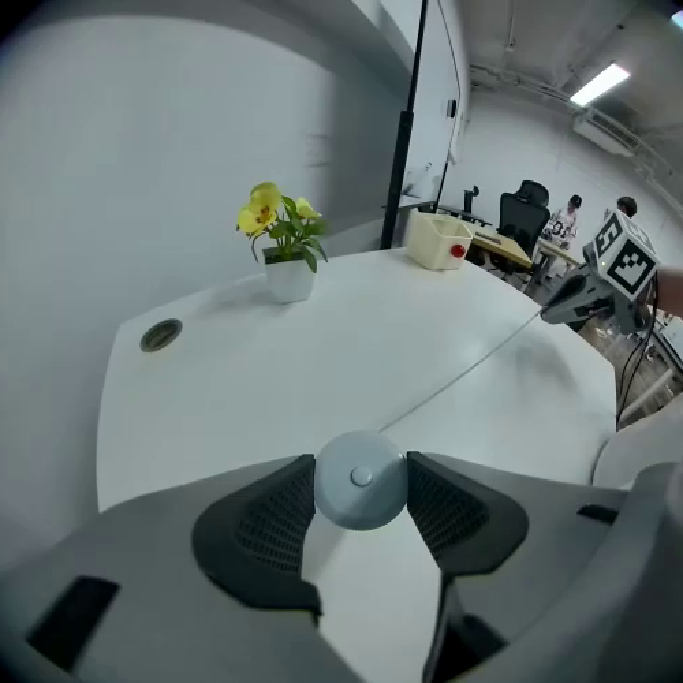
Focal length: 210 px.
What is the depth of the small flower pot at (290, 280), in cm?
27.7
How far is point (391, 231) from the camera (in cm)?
66.0
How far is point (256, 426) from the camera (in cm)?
16.7
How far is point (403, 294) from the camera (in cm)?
34.9
